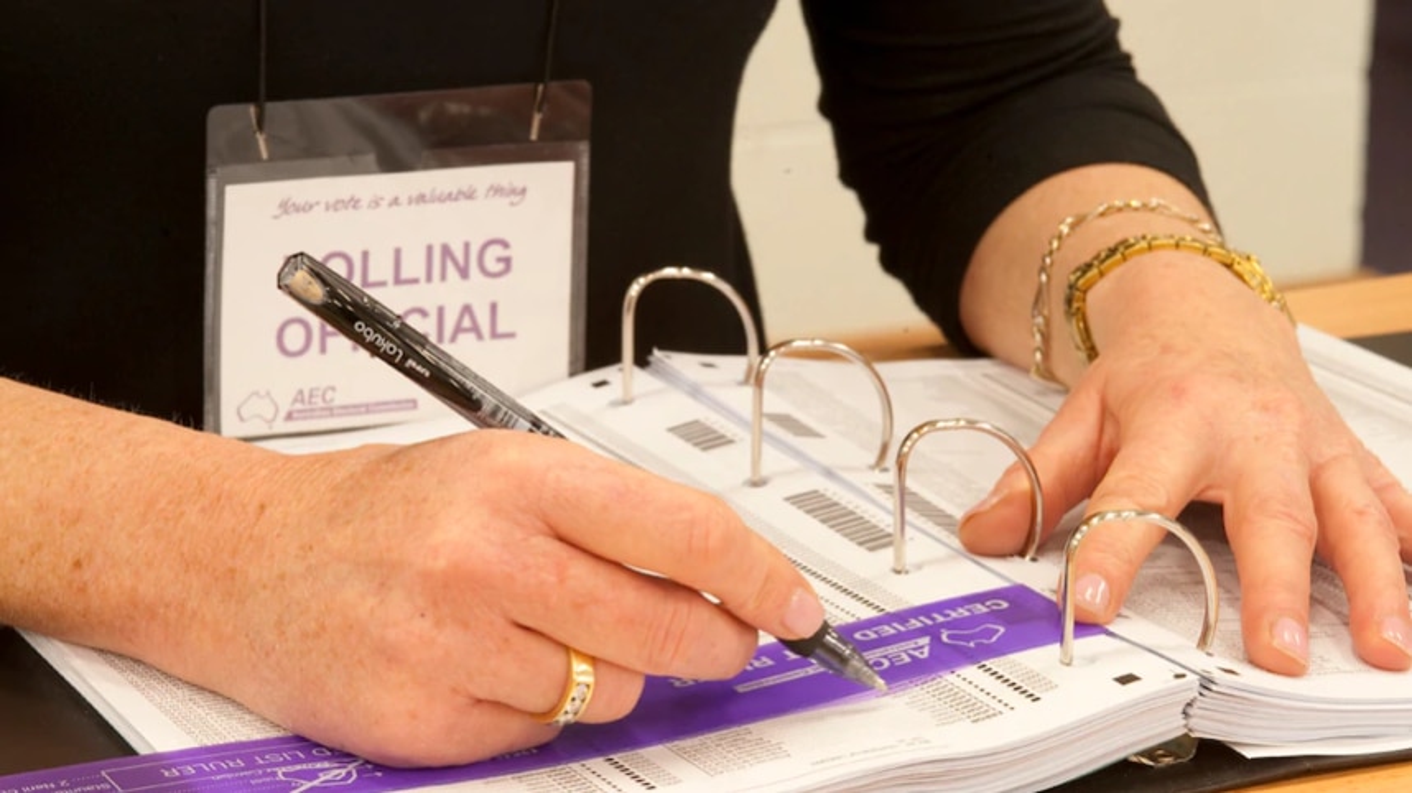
So how long's the black ballpoint pen in inches? Number only.

5.8

Looking at the identification badge, how wide is it in inches? Number only.

4.0

Which one's nearer, the black ballpoint pen or the gold bangle bracelet at [1152, 245]?

black ballpoint pen

Tell me the distance from the camera to the identification badge. (in inches) Number only.

30.3

